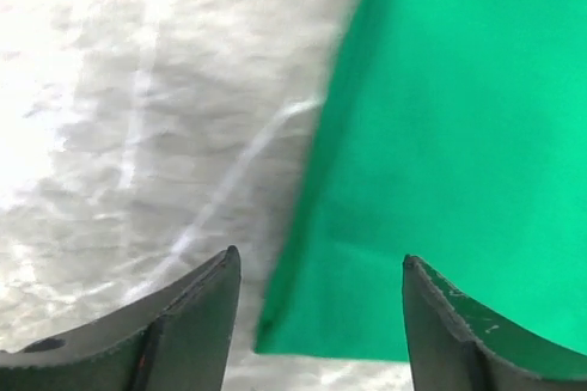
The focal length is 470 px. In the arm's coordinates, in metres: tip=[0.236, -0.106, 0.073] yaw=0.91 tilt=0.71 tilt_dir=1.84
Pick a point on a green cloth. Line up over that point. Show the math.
Green cloth: at (509, 121)
Spot straight below the gripper: (258, 204)
Error right in the image ≈ 0.131 m
Error up in the image ≈ 0.030 m
Image right, in the arm's axes = (cos(yaw), sin(yaw)) = (cos(0.91), sin(0.91)) = (0.614, 0.790)
Image up, in the arm's axes = (-sin(yaw), cos(yaw)) = (-0.790, 0.614)
Move = error right × image right + error up × image up = 0.131 × (0.614, 0.790) + 0.030 × (-0.790, 0.614) = (0.057, 0.122) m
New position = tip + move = (0.236, -0.106) + (0.057, 0.122) = (0.293, 0.016) m
Distance to move = √(0.057² + 0.122²) = 0.135 m
Lined up to begin with (within 0.02 m)? 0.135 ≥ 0.02, so no
